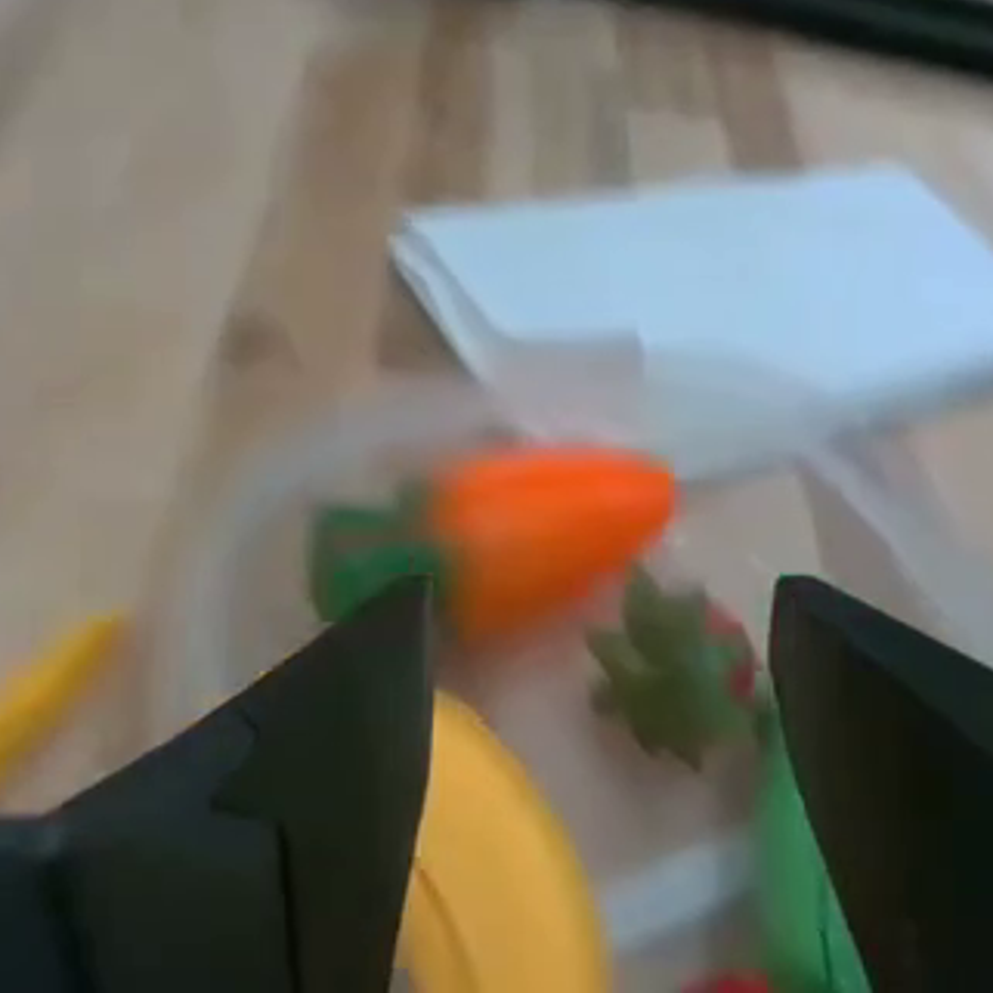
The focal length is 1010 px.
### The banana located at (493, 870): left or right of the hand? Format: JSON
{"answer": "left"}

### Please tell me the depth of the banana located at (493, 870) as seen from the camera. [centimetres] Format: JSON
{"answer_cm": 16.5}

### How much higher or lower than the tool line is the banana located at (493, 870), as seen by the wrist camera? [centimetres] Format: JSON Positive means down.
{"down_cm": 6.7}

